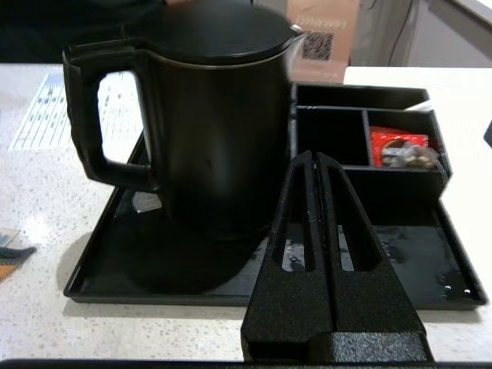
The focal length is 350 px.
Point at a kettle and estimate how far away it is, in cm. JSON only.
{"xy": [207, 51], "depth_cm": 22.9}
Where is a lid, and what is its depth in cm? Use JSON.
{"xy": [214, 31], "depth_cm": 24.9}
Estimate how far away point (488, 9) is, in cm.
100.7
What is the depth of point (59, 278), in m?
0.307
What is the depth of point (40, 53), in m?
0.647
